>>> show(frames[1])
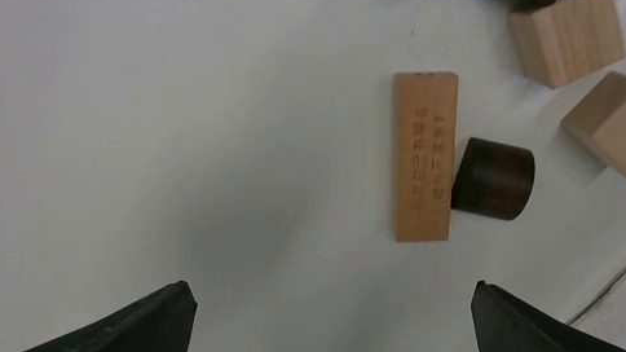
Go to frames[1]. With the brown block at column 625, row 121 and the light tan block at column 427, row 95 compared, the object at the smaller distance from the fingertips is the light tan block.
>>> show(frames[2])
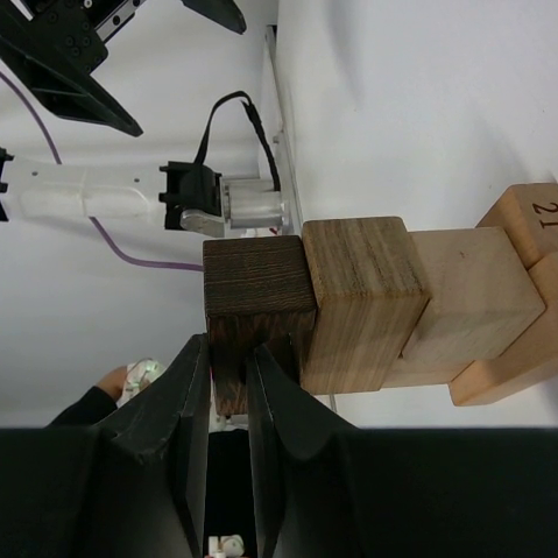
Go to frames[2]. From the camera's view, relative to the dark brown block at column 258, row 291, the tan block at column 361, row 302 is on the right.
